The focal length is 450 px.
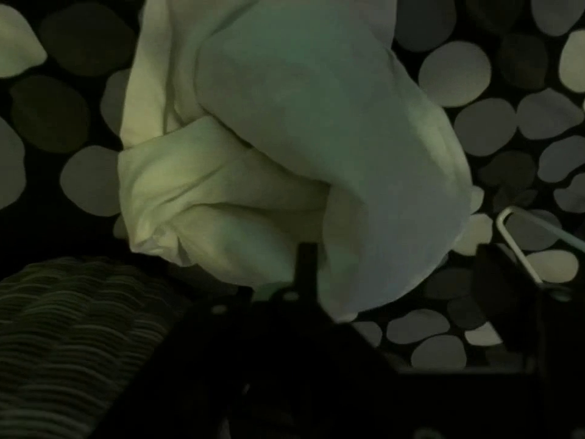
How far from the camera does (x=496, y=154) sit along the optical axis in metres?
0.333

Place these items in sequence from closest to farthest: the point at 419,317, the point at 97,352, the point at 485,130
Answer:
the point at 97,352
the point at 485,130
the point at 419,317

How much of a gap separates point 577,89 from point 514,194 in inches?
3.41

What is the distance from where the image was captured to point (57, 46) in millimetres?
293

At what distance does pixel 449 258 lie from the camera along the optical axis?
373 mm

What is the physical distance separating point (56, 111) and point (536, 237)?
14.80 inches

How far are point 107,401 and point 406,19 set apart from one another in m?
0.278

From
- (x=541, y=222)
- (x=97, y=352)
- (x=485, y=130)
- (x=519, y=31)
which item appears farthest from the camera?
(x=541, y=222)

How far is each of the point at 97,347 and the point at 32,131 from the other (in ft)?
0.536

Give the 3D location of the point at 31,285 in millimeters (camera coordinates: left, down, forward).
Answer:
(161, 41, 285)

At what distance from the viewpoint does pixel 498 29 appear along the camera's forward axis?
0.964 feet

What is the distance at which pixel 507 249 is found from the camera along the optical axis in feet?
1.213

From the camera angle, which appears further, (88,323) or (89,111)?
(89,111)

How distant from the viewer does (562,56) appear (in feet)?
0.990

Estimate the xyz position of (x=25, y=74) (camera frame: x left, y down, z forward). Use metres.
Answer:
(0.172, -0.093, 0.297)

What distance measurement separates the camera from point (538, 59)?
11.91 inches

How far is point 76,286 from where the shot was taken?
0.286 metres

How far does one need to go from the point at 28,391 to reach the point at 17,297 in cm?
9.8

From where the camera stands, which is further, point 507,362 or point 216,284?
point 507,362

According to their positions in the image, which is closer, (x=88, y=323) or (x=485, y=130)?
(x=88, y=323)

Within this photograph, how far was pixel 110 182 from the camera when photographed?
321 mm

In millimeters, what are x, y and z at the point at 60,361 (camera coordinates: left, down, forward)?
(107, 65, 211)

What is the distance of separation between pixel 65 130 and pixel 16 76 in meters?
0.043
